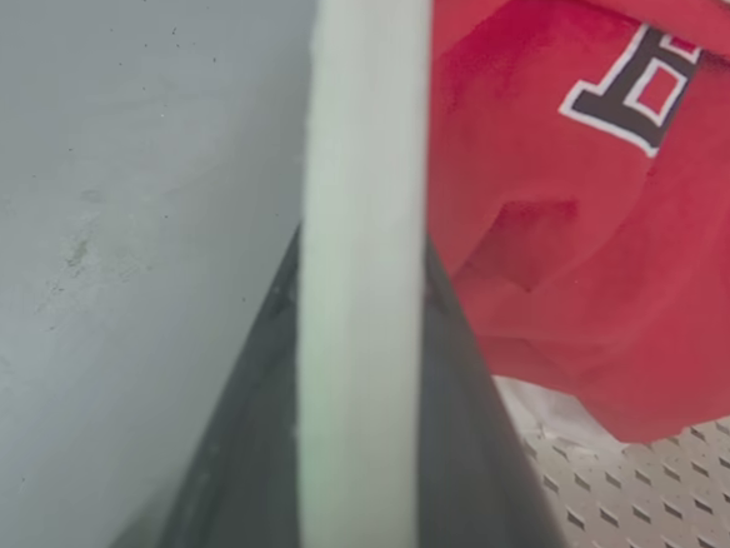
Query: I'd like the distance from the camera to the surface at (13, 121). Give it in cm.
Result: 42.2cm
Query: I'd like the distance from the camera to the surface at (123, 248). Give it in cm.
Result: 45.0cm
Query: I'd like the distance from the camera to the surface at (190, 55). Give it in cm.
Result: 43.8cm
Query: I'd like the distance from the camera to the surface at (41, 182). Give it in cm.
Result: 43.1cm
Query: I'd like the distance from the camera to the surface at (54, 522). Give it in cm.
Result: 46.9cm
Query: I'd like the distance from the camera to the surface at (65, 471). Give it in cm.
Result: 46.5cm
